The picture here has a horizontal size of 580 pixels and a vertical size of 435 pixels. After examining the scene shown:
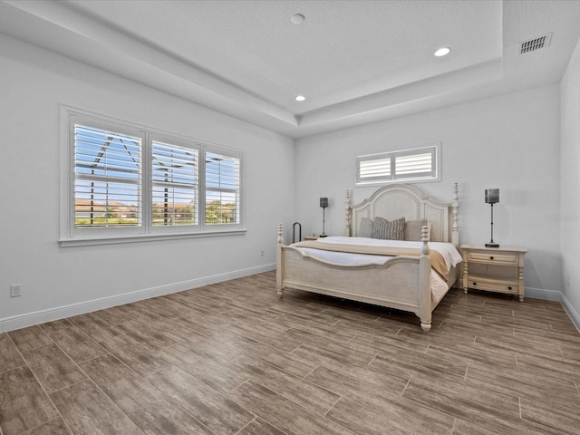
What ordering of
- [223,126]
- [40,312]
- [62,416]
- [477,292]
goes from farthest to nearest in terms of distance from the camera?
1. [223,126]
2. [477,292]
3. [40,312]
4. [62,416]

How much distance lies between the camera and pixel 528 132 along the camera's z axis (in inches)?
153

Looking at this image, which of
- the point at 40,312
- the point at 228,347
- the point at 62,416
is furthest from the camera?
the point at 40,312

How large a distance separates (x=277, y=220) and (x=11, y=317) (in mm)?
3990

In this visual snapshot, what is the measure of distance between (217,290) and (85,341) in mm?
1837

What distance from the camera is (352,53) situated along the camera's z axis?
10.9 feet

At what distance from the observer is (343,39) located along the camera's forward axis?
10.00 ft

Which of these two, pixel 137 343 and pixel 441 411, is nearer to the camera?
pixel 441 411

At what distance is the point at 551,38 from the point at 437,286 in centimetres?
254

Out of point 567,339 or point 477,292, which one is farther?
point 477,292

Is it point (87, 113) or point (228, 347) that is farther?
point (87, 113)

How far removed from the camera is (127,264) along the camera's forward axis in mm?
3604

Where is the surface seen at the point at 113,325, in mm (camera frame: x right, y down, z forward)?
(-1713, 1052, 2859)

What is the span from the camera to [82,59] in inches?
123

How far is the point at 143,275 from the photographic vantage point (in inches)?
148

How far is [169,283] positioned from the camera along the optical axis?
4051mm

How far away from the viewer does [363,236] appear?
490 cm

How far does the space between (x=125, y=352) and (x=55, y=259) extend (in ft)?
4.84

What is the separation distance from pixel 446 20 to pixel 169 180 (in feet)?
11.9

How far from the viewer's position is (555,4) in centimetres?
225

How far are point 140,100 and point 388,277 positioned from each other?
364 cm

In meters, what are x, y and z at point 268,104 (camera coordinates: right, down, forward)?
(-0.35, -1.84, 4.79)

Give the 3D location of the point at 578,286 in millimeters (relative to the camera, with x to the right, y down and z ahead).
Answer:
(2815, 676, 2869)
